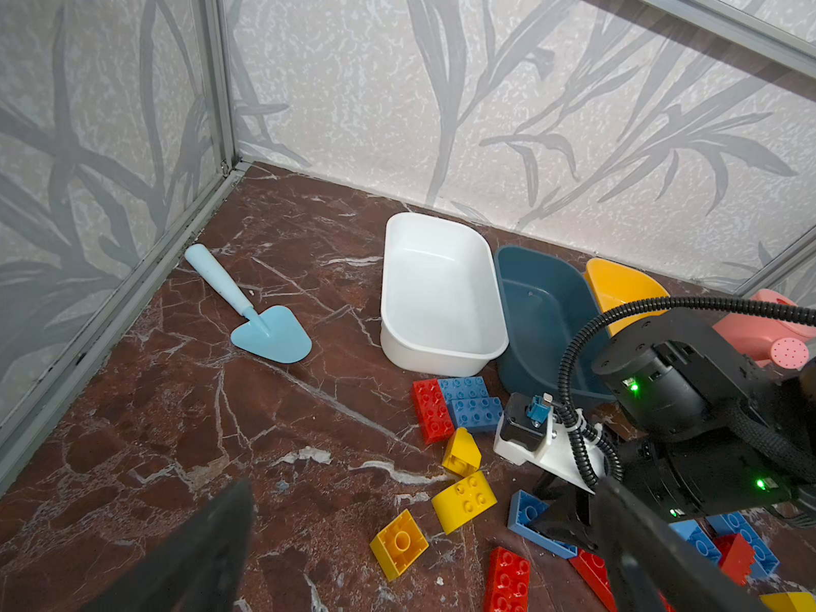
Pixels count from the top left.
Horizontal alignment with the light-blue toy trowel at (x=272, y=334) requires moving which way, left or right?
left
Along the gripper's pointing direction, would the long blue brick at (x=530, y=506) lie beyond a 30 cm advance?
no
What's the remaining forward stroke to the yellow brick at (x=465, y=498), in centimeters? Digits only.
15.9
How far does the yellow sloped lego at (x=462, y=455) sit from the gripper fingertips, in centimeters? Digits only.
27.5
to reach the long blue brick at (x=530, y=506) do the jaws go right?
yes
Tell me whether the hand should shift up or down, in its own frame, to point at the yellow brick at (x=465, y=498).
down
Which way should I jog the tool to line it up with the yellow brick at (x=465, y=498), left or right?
right
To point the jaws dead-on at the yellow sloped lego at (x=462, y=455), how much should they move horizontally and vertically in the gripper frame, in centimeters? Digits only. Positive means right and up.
4.5, -19.8
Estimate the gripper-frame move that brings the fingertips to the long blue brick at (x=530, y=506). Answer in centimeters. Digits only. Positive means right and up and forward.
11.4, -23.9, 16.3
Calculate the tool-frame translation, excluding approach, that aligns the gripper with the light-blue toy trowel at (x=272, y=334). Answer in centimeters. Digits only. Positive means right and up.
-17.2, -12.4
